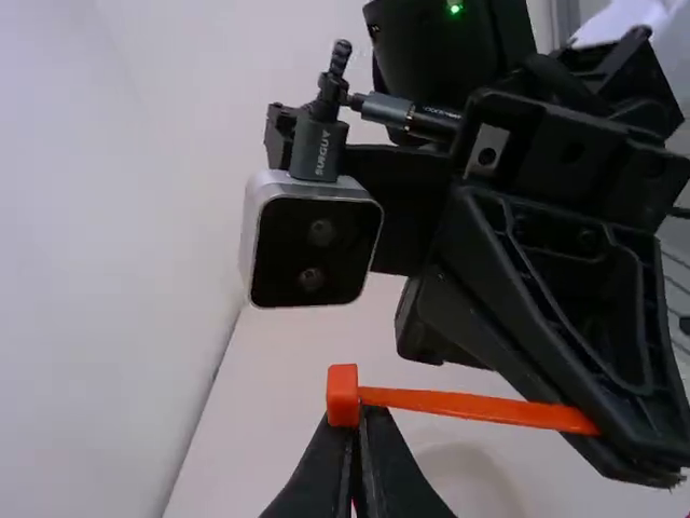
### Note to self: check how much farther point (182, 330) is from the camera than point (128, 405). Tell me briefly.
18.2 centimetres, approximately.

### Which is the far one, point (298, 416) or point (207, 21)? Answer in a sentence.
The farther one is point (207, 21).

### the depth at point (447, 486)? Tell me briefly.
Around 44.8 centimetres.

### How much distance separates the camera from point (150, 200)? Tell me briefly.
Estimated at 75.1 centimetres.

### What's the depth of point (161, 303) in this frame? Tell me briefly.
Estimated at 68.4 centimetres.

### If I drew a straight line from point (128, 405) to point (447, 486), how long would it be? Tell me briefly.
approx 40.8 centimetres

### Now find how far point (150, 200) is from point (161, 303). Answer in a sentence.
My estimate is 19.8 centimetres.

